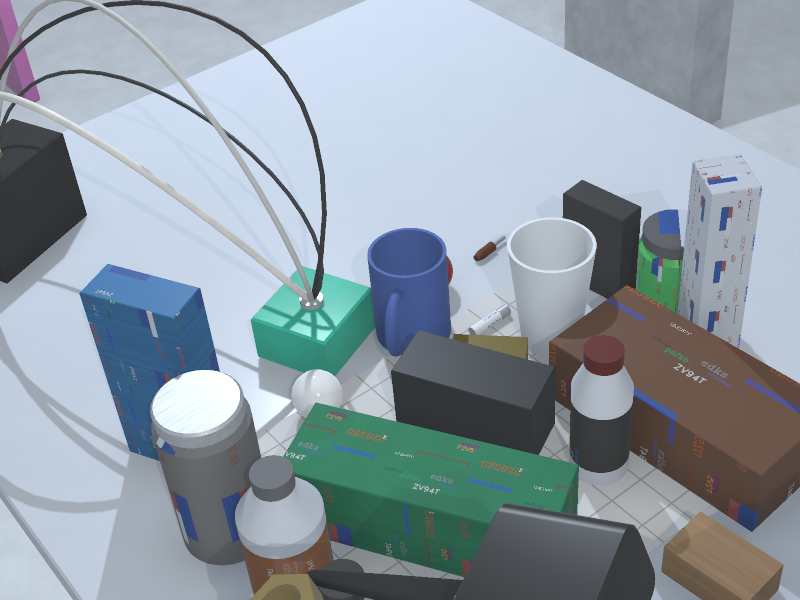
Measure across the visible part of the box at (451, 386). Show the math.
Physical span ≈ 13.6 cm
Endpoints: (391, 371), (554, 412)
Span in the image = sqrt((554 - 391)^2 + (412 - 371)^2) = 168 px
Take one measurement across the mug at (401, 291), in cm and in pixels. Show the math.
Physical span ≈ 6.6 cm
Endpoints: (372, 295), (448, 286)
Span in the image = sqrt((448 - 372)^2 + (295 - 286)^2) = 77 px
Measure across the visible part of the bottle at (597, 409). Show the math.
Physical span ≈ 4.5 cm
Endpoints: (570, 408), (631, 411)
Span in the image = sqrt((631 - 570)^2 + (411 - 408)^2) = 61 px
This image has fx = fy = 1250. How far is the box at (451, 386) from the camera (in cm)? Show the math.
Distance = focal length * physical span / span in the image = 1250 * 13.6 / 168 = 101.2 cm
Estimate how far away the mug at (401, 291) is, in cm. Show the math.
Distance = focal length * physical span / span in the image = 1250 * 6.6 / 77 = 107.1 cm
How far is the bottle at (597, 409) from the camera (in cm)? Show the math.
Distance = focal length * physical span / span in the image = 1250 * 4.5 / 61 = 92.2 cm
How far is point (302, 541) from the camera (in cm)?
84.5
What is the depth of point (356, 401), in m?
1.067
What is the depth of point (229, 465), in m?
0.875
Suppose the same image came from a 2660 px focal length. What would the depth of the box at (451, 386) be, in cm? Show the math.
Distance = focal length * physical span / span in the image = 2660 * 13.6 / 168 = 215.3 cm
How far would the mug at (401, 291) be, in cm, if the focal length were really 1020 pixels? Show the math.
Distance = focal length * physical span / span in the image = 1020 * 6.6 / 77 = 87.4 cm
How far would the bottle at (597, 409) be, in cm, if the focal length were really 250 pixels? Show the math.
Distance = focal length * physical span / span in the image = 250 * 4.5 / 61 = 18.4 cm
